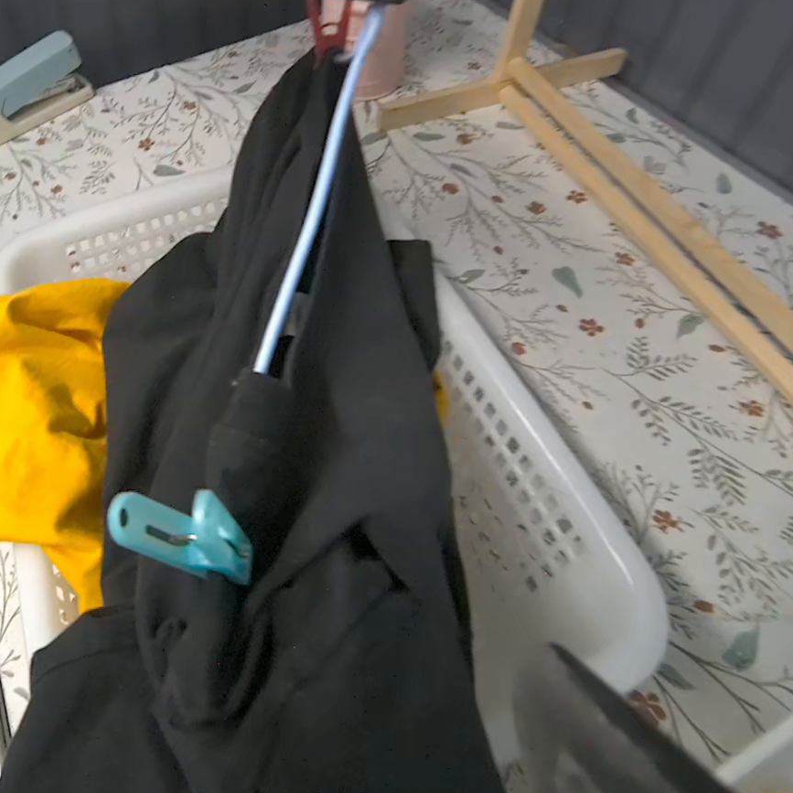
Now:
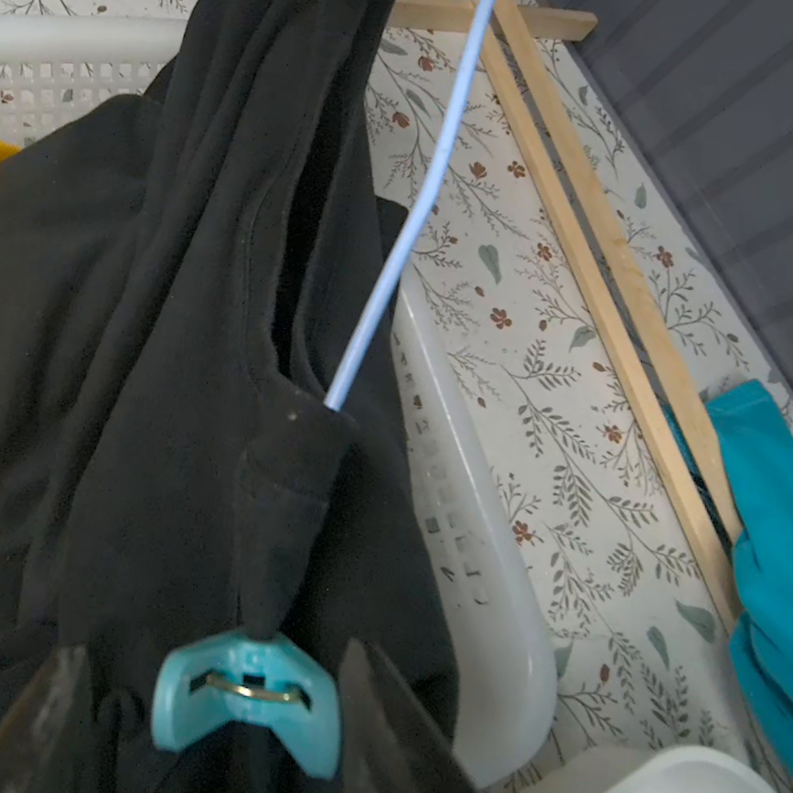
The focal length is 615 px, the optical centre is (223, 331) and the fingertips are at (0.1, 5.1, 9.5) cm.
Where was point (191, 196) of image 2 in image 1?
[235, 285]
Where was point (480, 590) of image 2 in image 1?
[580, 544]
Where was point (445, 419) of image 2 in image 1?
[516, 415]
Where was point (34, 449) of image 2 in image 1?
[145, 475]
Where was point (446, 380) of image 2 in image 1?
[516, 384]
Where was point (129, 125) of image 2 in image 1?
[201, 255]
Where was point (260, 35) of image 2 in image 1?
[279, 163]
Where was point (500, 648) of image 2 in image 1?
[598, 590]
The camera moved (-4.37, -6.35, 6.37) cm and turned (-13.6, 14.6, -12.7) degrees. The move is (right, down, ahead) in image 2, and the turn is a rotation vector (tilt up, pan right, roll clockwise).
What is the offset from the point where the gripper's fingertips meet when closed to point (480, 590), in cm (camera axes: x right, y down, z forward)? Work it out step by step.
Same point in image 1: (580, 544)
Lens distortion: small
Without the rotation = (580, 544) rotated by (13.6, -14.6, 12.7) degrees = (350, 424)
Shift in y = 424 − 590 = -166 px
Pixels from centre = 424 − 331 = 93 px
Depth = (focal length × move down − pixels from centre × move ahead) ÷ shift = (615 × (-6.35) − 93 × 6.37) ÷ (-166) = (-3905.25 − 592.41) ÷ (-166) = -4497.66 ÷ (-166) = 27.1 cm
Right of the camera ≈ 11.4 cm
Down from the camera ≈ 10.7 cm
From the fingertips = (right, down, depth) − fingertips = (11.4, 10.7, 27.1) − (0.1, 5.1, 9.5) = (11.3, 5.6, 17.6) cm
Between the fingers? no
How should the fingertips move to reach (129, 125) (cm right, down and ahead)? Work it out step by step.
Same point in image 1: (201, 255)
Lens distortion: small, but non-square pixels can throw off triangulation
Estimated depth ≈ 28.3 cm
Right of the camera ≈ -4.3 cm
Down from the camera ≈ -8.8 cm
From the fingertips = (right, down, depth) − fingertips = (-4.3, -8.8, 28.3) − (0.1, 5.1, 9.5) = (-4.4, -13.9, 18.8) cm
Between the fingers? no
